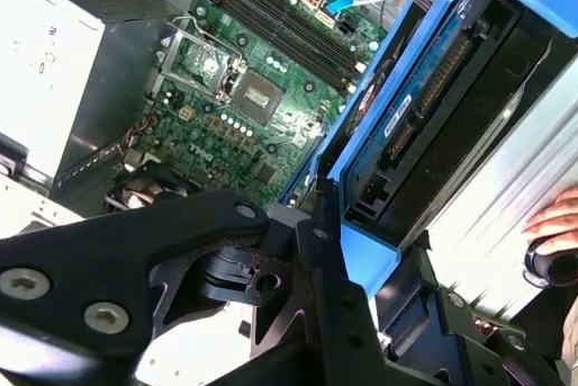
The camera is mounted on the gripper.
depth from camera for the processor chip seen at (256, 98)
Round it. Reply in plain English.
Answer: Maybe 0.44 metres.
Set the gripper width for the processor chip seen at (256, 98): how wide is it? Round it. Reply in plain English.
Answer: That'd be about 0.04 metres.
